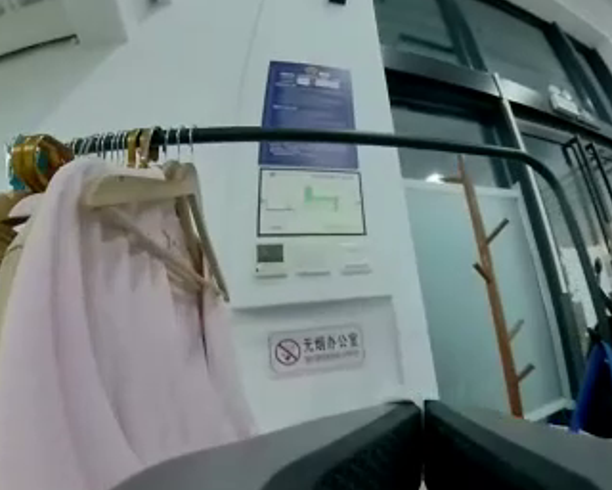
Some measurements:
1. In this image, is the surface at (578, 205) over 2 feet away from the camera?
A) No
B) Yes
B
2. Could you tell me how far apart the surface at (593, 161) and the surface at (607, 66) really are?
A) 28.4 feet
B) 4.7 feet
C) 8.5 feet
D) 15.6 feet
C
3. Determine whether the surface at (593, 161) or the surface at (377, 81) is closer to the camera.
A) the surface at (377, 81)
B) the surface at (593, 161)
A
